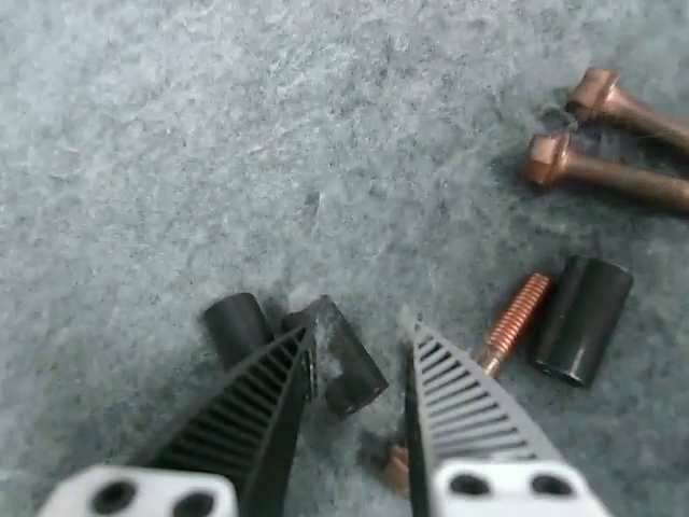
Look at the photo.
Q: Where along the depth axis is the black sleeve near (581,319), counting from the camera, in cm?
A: 13.0 cm
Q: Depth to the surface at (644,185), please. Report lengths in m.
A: 0.141 m
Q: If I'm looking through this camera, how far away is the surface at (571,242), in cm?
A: 14.8 cm
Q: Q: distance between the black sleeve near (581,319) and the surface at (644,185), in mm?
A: 45 mm
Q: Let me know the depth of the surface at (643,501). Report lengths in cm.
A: 12.8 cm
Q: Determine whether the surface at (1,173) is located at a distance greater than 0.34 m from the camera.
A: no
